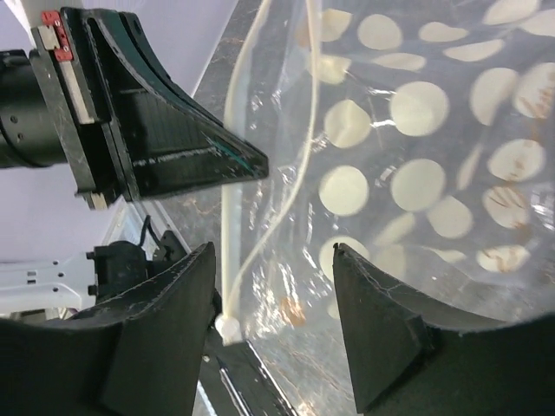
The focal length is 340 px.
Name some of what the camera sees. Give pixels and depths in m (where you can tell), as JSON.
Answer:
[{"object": "small slider", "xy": [228, 328]}, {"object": "dotted bag", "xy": [417, 173], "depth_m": 0.326}, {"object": "zipper", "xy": [230, 225]}]

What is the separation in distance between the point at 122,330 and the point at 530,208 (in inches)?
11.99

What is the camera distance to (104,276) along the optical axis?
16.67 inches

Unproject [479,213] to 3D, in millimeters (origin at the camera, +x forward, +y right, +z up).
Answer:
(286, 172, -4)

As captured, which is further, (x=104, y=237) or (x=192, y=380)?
(x=104, y=237)

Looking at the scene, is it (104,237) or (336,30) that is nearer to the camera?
(336,30)

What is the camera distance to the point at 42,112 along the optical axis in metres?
0.17

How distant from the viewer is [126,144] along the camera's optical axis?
0.18m

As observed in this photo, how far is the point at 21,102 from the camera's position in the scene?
17.0cm

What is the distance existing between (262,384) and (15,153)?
1.180 feet

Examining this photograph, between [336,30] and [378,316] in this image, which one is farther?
[336,30]

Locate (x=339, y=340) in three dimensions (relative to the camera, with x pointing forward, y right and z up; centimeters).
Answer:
(35.4, 6.5, -13.8)

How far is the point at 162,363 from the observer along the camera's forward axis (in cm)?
8.2

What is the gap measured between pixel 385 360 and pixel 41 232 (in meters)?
0.80

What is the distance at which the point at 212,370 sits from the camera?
47.4 centimetres

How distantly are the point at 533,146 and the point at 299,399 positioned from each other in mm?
336

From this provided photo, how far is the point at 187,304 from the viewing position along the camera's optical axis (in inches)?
4.08

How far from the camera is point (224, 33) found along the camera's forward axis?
588 mm
